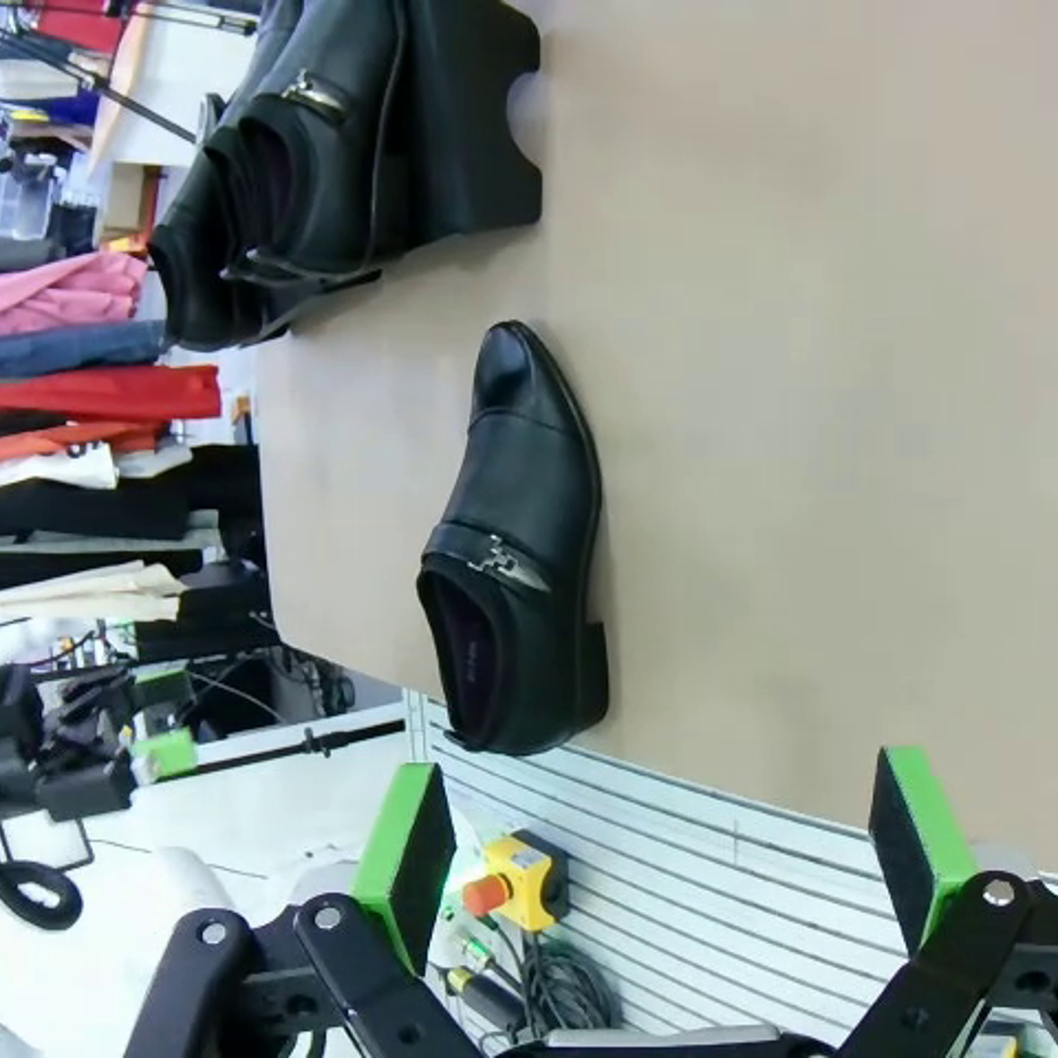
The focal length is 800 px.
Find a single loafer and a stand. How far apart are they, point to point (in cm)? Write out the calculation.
Single loafer: pixel (512, 554), depth ≈ 46.1 cm
Stand: pixel (474, 113), depth ≈ 46.4 cm
Offset in the image plane ≈ 28.8 cm
Depth offset = 46.4 − 46.1 = 0.3 cm
Straight-line distance = √(offset in the image plane² + depth offset²) = √(28.8² + 0.3²) = 28.8 cm
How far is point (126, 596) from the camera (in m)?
1.59
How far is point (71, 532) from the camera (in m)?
1.51
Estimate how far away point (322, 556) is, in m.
0.79
